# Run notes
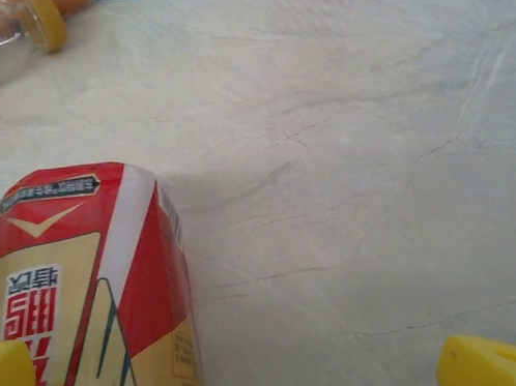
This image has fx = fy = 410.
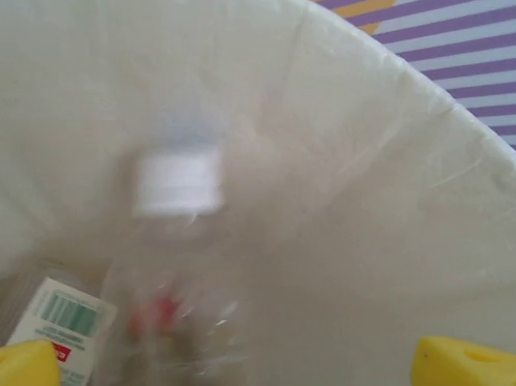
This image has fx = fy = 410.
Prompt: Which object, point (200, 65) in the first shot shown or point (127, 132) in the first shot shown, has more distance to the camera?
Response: Point (200, 65) in the first shot shown

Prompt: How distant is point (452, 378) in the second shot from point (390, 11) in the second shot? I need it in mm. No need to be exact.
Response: 130 mm

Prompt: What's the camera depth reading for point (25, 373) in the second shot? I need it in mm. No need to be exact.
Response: 76 mm

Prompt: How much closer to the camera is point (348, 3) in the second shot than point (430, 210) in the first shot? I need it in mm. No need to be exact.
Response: 51 mm

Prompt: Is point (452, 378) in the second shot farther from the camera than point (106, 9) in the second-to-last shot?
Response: Nope

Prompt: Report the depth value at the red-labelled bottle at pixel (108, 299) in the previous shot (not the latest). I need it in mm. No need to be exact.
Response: 111 mm

